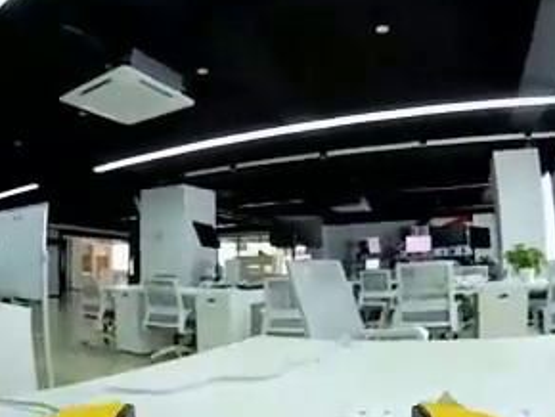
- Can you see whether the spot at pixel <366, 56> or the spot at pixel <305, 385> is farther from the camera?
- the spot at pixel <366, 56>
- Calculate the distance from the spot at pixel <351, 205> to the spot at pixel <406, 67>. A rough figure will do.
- 2.3 meters
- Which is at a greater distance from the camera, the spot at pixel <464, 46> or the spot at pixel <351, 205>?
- the spot at pixel <351, 205>
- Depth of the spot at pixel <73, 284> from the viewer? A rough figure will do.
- 4.6 meters
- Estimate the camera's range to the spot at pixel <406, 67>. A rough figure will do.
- 3.4 meters
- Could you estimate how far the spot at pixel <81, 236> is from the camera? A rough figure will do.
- 4.8 meters
